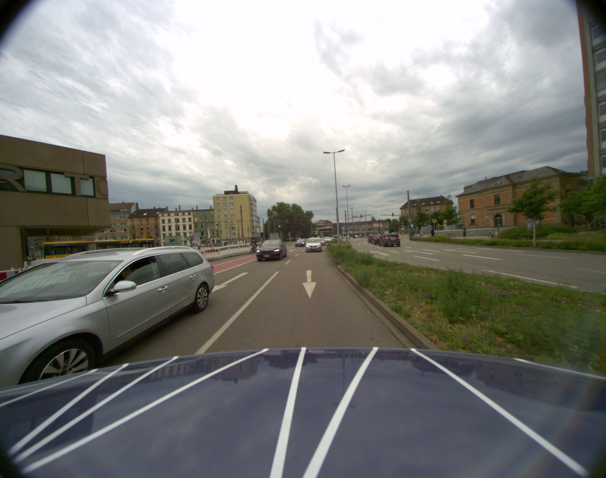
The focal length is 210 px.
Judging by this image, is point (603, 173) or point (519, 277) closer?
point (519, 277)

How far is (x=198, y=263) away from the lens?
5124mm

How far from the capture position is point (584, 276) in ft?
24.2

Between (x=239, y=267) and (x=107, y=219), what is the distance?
9092 millimetres

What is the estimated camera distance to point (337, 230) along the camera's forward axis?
28.9m

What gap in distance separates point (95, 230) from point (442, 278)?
19712 millimetres

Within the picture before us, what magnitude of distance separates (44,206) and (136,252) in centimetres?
1094

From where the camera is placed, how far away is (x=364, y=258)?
11021 millimetres

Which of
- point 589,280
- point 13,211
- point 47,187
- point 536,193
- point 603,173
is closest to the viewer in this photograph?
point 589,280

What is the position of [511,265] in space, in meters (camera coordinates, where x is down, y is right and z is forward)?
(1.16, 9.98, 10.22)

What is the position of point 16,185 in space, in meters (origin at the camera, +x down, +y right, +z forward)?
(-2.93, -14.99, 11.09)

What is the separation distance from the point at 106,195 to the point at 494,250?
96.1 ft

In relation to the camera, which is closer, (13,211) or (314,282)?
(314,282)

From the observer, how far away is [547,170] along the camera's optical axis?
4444 centimetres

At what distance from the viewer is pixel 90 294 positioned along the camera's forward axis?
3.68m

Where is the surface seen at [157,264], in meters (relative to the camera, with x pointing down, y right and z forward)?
(0.42, -2.63, 3.82)

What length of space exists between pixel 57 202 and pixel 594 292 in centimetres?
2292

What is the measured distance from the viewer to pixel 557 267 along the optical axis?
929 cm

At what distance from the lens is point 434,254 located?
1650 centimetres

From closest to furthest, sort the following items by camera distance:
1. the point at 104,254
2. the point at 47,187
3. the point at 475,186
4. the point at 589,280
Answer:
the point at 589,280
the point at 47,187
the point at 104,254
the point at 475,186

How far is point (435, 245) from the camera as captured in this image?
2622 cm

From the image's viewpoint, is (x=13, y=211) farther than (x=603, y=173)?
No

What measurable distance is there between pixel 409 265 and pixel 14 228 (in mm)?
20546
